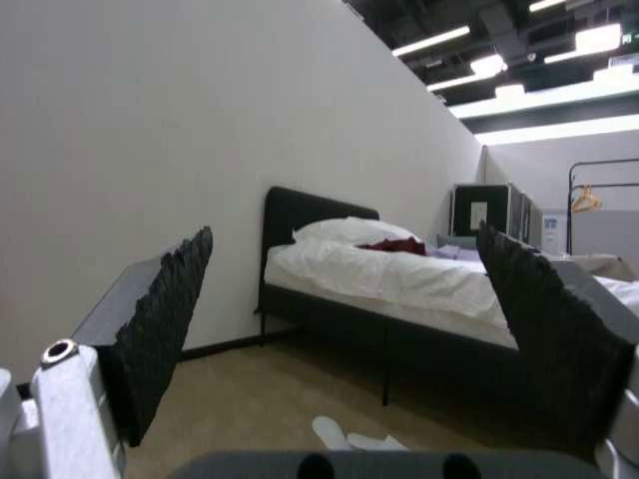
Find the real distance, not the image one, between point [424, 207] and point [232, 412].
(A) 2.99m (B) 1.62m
A
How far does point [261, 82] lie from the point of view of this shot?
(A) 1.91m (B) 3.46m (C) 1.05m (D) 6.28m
A
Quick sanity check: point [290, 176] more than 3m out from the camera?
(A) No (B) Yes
A
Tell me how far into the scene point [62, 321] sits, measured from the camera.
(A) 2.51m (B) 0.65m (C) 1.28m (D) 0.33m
C
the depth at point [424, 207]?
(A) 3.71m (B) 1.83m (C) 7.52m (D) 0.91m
A
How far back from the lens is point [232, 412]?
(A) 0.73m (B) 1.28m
B
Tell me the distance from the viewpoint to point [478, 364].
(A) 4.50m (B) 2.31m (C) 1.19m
C
